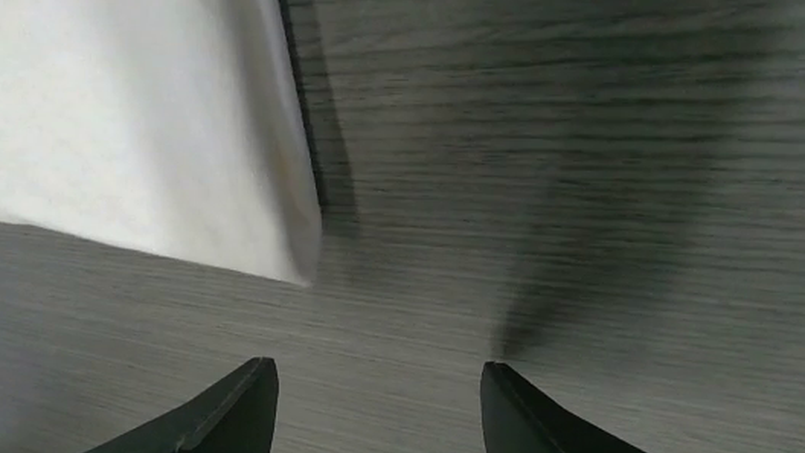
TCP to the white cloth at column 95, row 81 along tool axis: 3.1 centimetres
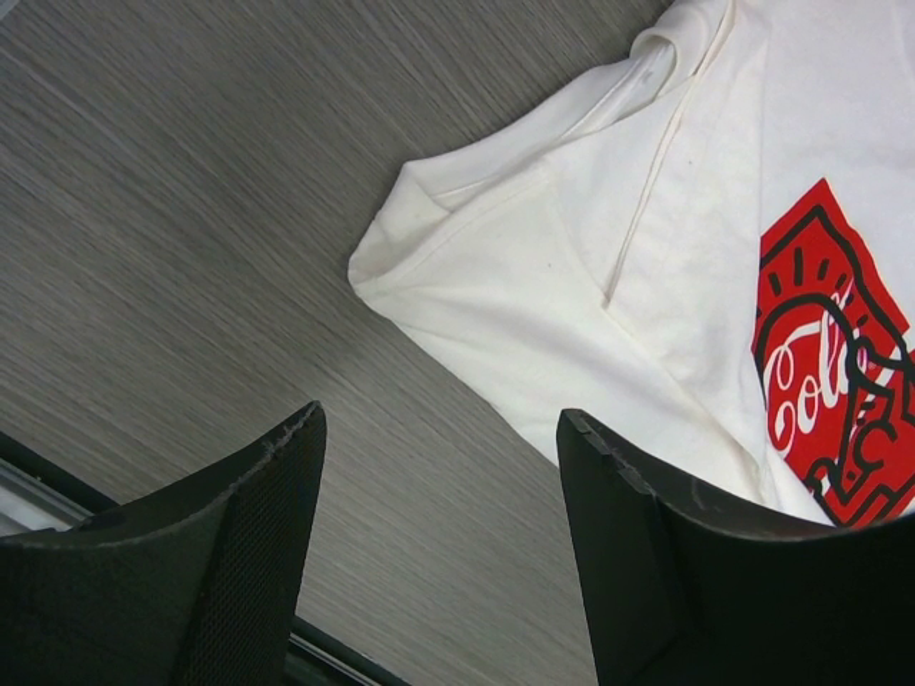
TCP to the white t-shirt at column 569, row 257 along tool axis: 15.6 centimetres
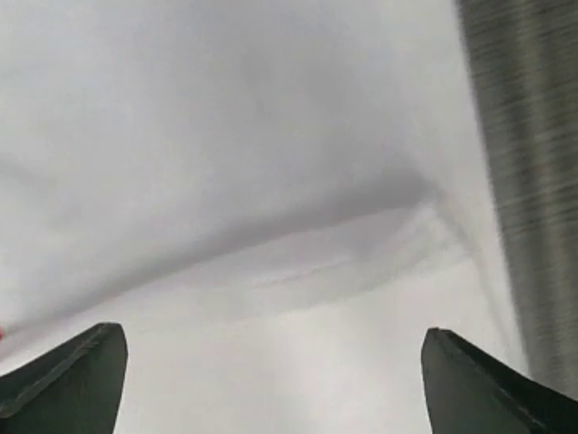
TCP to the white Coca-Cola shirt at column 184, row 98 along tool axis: 11.8 centimetres
